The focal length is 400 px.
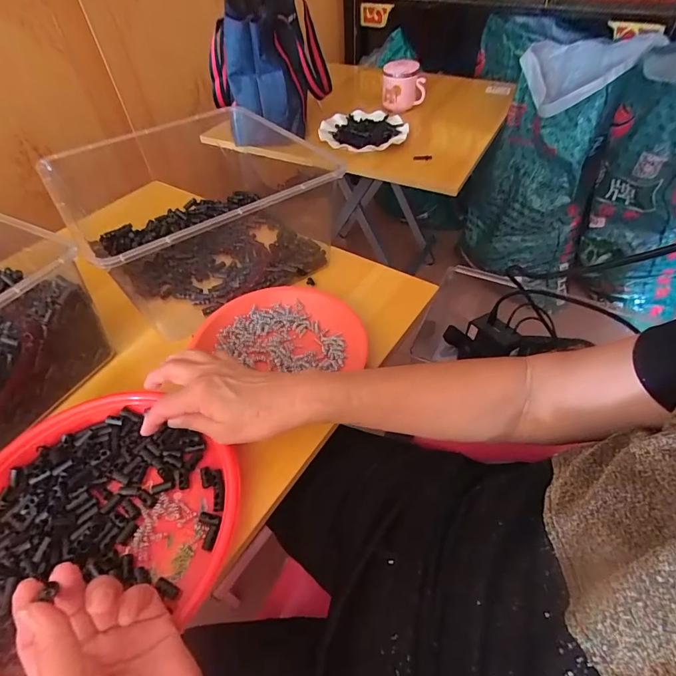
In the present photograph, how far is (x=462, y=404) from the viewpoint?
1.117 feet

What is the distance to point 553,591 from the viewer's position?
0.22 m

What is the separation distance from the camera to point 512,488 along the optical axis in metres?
0.30

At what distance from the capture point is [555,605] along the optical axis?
0.21 m

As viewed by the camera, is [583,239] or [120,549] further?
[583,239]

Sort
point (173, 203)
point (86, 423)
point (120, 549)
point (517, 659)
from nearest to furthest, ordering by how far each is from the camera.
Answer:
point (517, 659) → point (120, 549) → point (86, 423) → point (173, 203)

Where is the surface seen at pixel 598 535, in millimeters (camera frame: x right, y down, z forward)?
(147, 112, 223)

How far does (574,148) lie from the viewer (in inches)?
30.75

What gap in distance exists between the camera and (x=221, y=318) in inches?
19.31

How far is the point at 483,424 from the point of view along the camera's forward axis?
0.35 m

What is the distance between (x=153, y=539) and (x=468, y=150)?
106.6cm

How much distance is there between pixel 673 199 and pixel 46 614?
3.759 ft

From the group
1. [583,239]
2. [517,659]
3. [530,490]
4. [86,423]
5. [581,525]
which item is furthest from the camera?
[583,239]

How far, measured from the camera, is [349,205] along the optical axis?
3.467ft

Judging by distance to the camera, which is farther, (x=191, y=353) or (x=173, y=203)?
(x=173, y=203)

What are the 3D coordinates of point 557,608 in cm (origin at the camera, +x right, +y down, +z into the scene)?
(11.8, 14.5, 21.3)

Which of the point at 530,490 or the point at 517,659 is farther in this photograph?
the point at 530,490

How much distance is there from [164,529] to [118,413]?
13.4 centimetres

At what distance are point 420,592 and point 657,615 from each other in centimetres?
14.4

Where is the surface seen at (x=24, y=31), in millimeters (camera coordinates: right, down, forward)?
(-559, -546, 707)

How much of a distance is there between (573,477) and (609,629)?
0.295 ft

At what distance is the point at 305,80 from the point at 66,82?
477 millimetres

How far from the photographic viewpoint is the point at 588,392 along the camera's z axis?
11.77 inches
